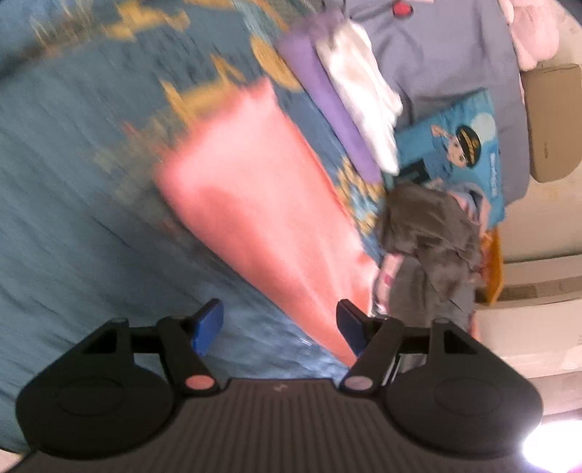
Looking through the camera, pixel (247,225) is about 21.3 cm away.
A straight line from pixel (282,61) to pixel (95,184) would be 28.4 cm long.
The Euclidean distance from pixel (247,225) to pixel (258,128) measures 9.6 cm.
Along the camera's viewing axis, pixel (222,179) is 20.2 cm out.
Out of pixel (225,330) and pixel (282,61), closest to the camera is pixel (225,330).
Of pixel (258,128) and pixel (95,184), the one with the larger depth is pixel (258,128).
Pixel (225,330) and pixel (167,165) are 13.3 cm apart.
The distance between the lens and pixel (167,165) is 17.8 cm.
